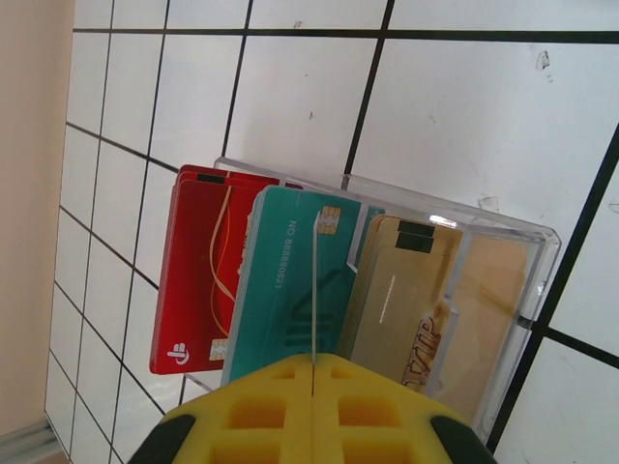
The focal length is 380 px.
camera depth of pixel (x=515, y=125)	14.0 centimeters
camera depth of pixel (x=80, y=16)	39.6 centimeters
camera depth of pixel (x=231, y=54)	24.3 centimeters
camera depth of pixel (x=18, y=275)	48.3 centimeters
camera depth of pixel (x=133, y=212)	33.7 centimeters
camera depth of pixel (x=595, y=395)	12.8 centimeters
